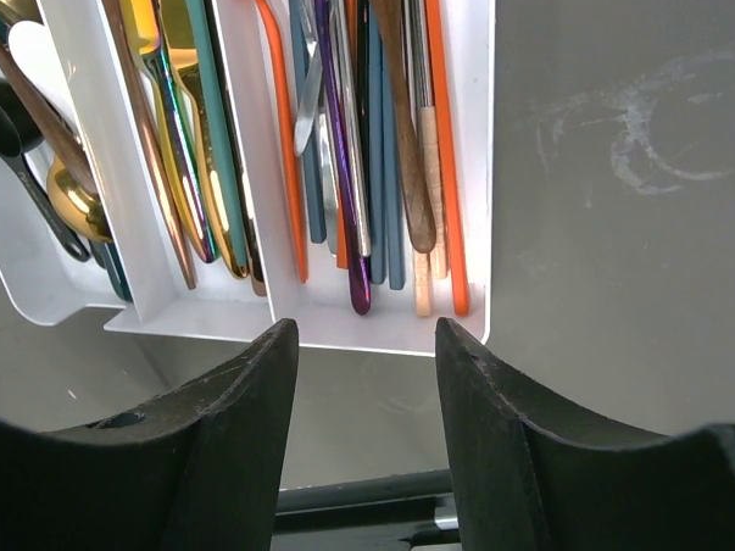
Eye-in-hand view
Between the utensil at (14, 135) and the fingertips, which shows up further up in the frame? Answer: the utensil at (14, 135)
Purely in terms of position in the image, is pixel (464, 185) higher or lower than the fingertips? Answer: higher
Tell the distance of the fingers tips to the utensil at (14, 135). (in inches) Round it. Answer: 8 inches
